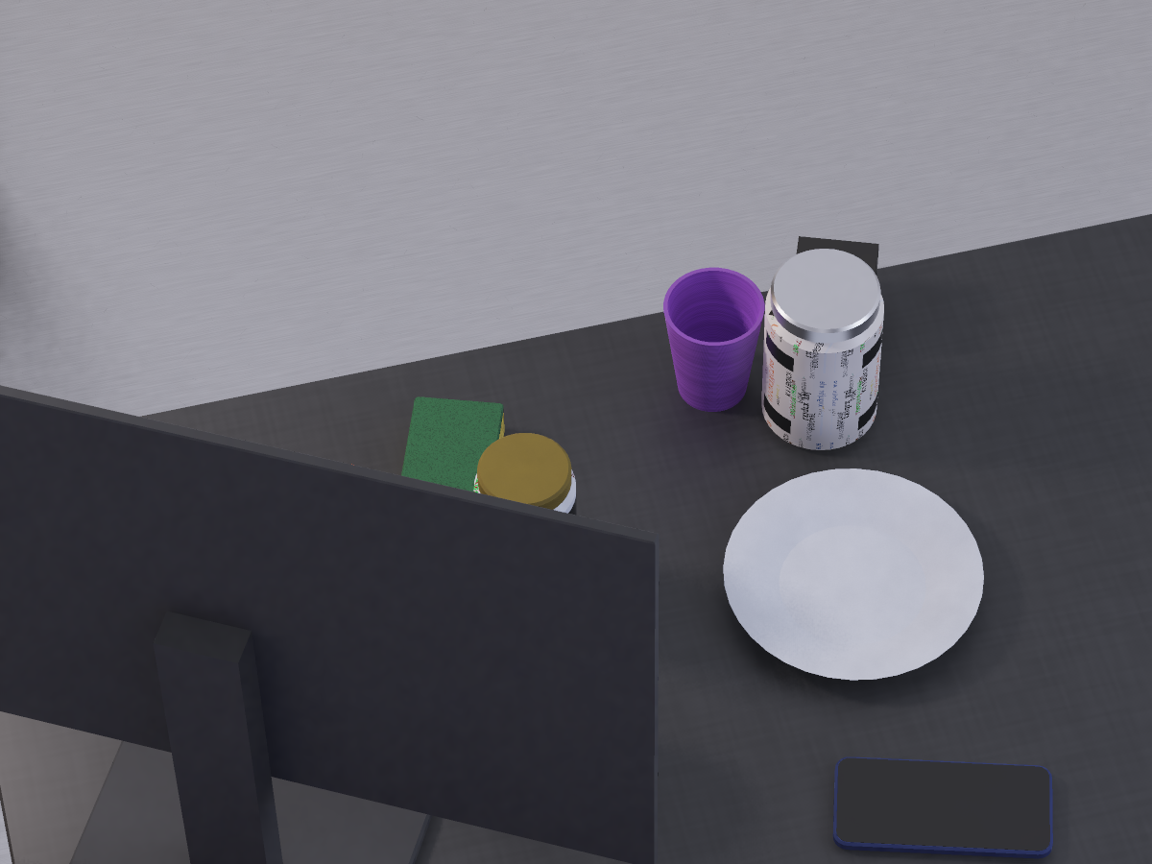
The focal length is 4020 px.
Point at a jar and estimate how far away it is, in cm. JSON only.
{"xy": [822, 349], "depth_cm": 279.1}
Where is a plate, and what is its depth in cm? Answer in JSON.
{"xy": [853, 574], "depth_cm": 281.4}
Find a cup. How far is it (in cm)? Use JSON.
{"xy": [713, 335], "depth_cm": 291.9}
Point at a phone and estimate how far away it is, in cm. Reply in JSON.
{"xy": [943, 807], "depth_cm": 269.0}
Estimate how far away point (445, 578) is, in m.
2.352
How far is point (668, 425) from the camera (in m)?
2.902
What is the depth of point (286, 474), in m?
2.316
